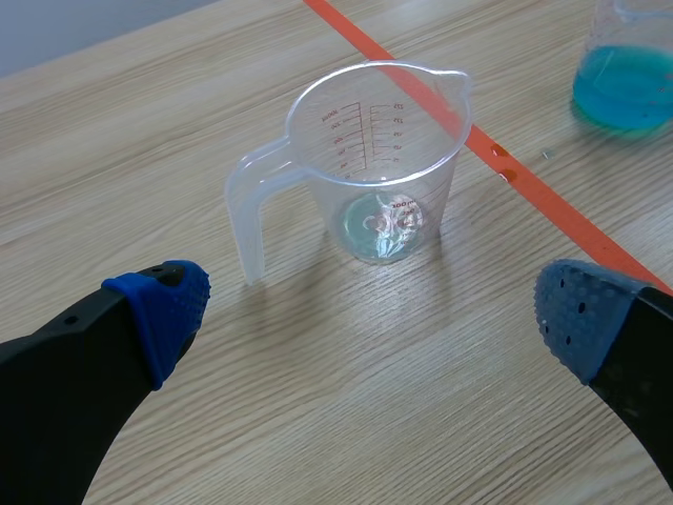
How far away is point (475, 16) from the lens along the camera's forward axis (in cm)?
41.0

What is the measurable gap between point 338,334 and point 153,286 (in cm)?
16.7

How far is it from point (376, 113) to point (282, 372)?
0.164 m

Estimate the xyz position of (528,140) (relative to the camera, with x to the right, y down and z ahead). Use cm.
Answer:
(14.2, -9.1, 30.9)

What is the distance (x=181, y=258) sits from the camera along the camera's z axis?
29.0cm

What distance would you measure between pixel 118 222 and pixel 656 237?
14.65 inches

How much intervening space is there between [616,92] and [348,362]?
10.26 inches

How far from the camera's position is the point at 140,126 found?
0.376 m

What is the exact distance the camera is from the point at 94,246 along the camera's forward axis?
1.000ft

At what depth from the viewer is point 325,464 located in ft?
0.684

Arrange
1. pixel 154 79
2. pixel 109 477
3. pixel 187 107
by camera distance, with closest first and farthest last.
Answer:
pixel 109 477 < pixel 187 107 < pixel 154 79

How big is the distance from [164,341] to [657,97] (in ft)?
1.103

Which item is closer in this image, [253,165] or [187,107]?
[253,165]

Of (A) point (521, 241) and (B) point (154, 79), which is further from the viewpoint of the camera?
(B) point (154, 79)

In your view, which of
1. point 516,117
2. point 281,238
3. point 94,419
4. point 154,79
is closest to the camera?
point 94,419

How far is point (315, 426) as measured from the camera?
0.718 feet

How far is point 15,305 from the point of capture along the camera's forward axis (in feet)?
0.931

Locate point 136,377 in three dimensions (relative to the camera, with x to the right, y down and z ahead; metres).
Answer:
(-0.044, 0.025, 0.087)

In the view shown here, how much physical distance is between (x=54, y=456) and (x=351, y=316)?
0.627 ft

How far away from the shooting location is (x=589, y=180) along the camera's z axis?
0.928 ft

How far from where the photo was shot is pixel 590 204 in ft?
0.892

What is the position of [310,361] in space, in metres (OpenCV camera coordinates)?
(-0.017, 0.058, 0.238)
